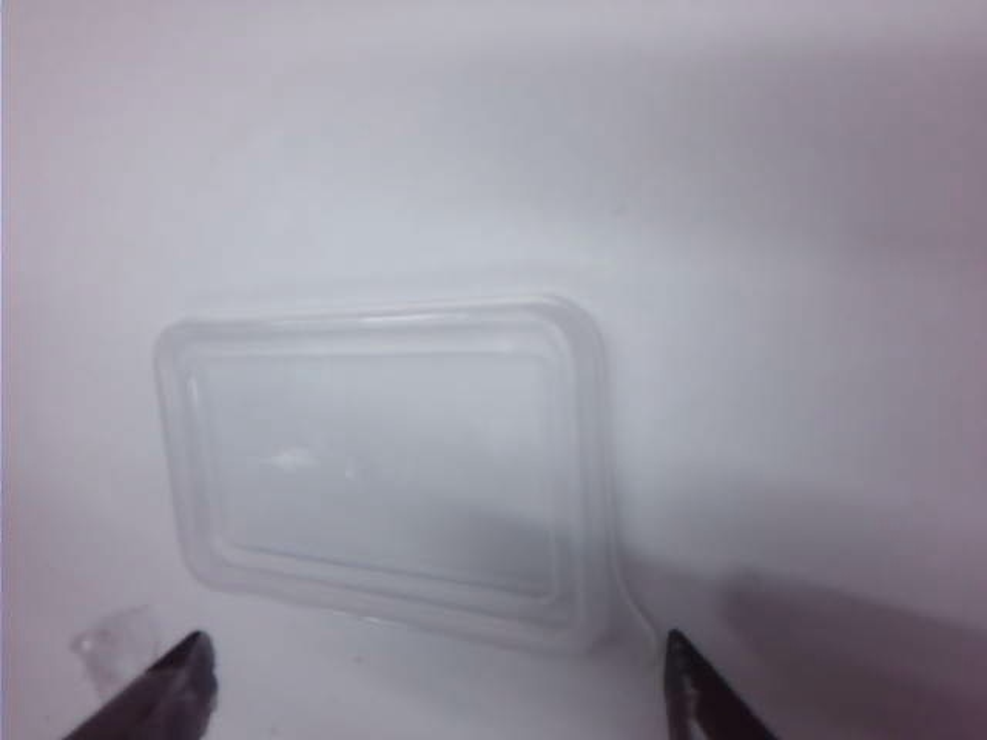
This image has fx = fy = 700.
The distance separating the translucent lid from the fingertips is 7 cm.
